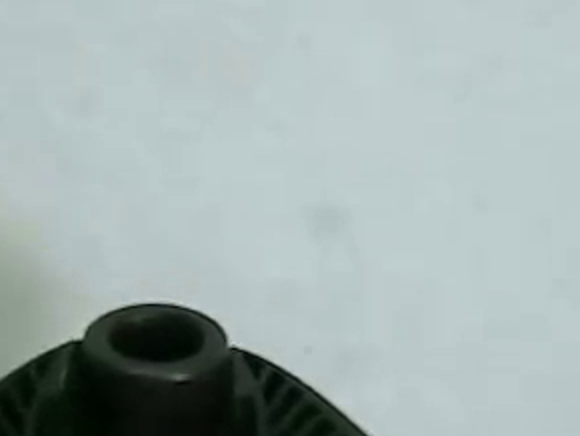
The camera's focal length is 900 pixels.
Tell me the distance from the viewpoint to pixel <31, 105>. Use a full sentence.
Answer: Relative to the camera, pixel <31, 105> sits at a depth of 0.14 metres.
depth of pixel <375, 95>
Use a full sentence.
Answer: The image puts pixel <375, 95> at a depth of 0.16 metres.
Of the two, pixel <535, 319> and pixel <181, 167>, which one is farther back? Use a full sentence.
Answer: Of pixel <535, 319> and pixel <181, 167>, the one with the larger depth is pixel <535, 319>.
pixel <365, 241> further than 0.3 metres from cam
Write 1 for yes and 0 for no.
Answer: 0
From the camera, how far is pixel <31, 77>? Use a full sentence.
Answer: As far as I can tell, pixel <31, 77> is 0.14 metres from the camera.
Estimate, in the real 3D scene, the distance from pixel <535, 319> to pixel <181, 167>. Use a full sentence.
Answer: distance from pixel <535, 319> to pixel <181, 167> is roughly 0.08 metres
